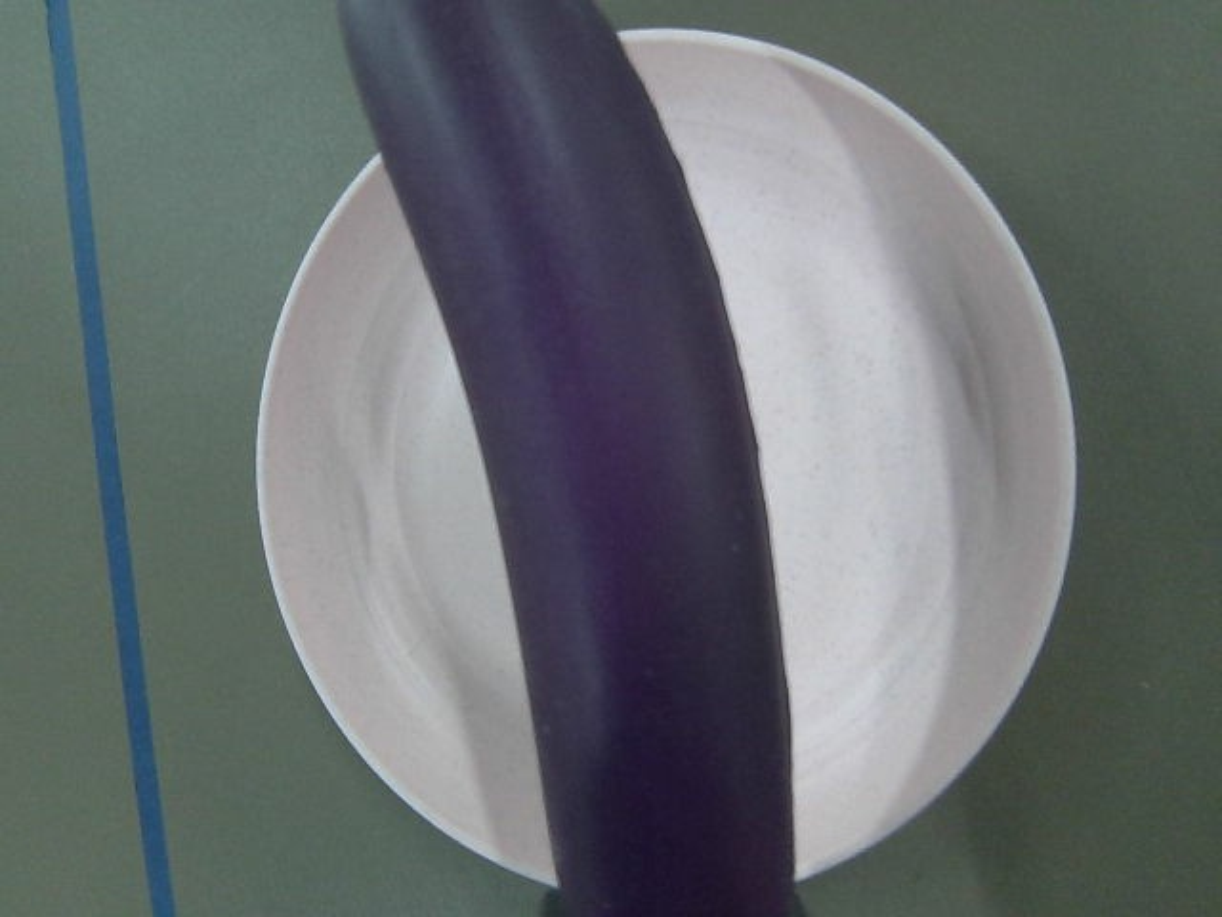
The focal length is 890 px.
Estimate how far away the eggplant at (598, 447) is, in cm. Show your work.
Actual size ≈ 4.3 cm
Edges: (486, 476), (747, 410)
Size in pixels = sqrt((747 - 486)^2 + (476 - 410)^2) = 269 px
Distance = focal length * actual size / size in pixels = 890 * 4.3 / 269 = 14.2 cm
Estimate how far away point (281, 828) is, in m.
0.280
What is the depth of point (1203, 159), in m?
0.195
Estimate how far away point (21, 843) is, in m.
0.320
